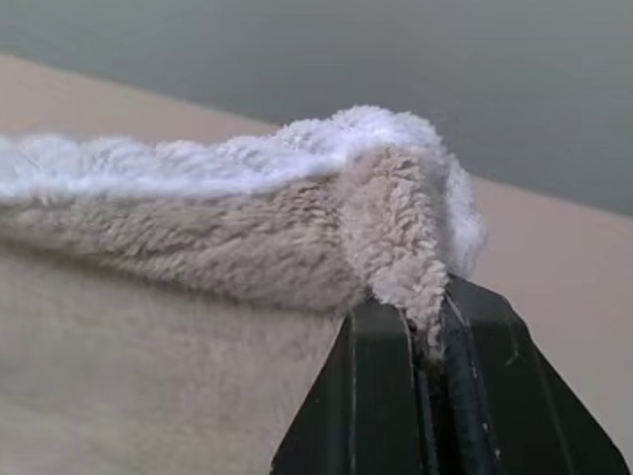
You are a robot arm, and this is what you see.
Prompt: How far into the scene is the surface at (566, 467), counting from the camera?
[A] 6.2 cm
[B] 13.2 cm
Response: A

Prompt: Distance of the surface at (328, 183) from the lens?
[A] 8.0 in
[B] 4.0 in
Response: B

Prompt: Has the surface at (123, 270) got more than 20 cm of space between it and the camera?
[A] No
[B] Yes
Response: A

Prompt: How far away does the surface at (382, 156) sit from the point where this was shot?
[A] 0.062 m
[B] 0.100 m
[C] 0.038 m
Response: B

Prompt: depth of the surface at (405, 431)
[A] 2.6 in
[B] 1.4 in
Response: A

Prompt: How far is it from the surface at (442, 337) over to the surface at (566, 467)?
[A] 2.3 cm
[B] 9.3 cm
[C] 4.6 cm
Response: A

